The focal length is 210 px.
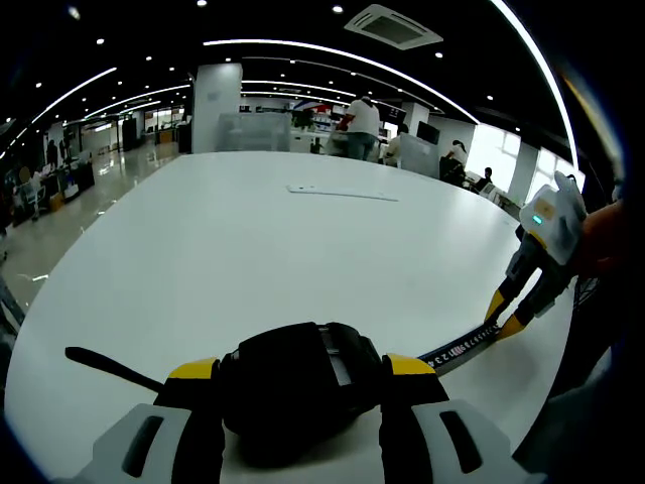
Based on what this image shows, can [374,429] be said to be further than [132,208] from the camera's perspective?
No

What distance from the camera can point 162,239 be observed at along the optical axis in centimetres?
25.6

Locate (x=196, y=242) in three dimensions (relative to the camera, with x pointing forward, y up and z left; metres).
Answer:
(0.263, 0.018, 0.161)

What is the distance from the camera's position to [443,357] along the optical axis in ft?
0.542

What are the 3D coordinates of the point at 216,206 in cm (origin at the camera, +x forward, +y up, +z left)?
(35.9, 9.1, 17.9)

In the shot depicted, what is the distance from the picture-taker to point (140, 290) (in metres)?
0.177

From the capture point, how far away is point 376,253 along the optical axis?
0.302 m

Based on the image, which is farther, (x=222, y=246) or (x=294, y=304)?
(x=222, y=246)

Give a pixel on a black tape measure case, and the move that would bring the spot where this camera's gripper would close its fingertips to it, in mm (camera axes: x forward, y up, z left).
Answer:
[297, 383], offset (-50, 14, 9)

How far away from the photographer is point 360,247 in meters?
0.310

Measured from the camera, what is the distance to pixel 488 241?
1.470 ft

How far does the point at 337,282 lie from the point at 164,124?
249.35 inches

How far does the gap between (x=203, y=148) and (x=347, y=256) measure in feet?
17.167

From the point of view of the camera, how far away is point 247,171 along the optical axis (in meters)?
0.563

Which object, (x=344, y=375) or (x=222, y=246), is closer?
(x=344, y=375)

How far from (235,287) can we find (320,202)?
28.3cm

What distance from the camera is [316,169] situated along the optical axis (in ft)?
2.195

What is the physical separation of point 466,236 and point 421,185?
47.3 cm
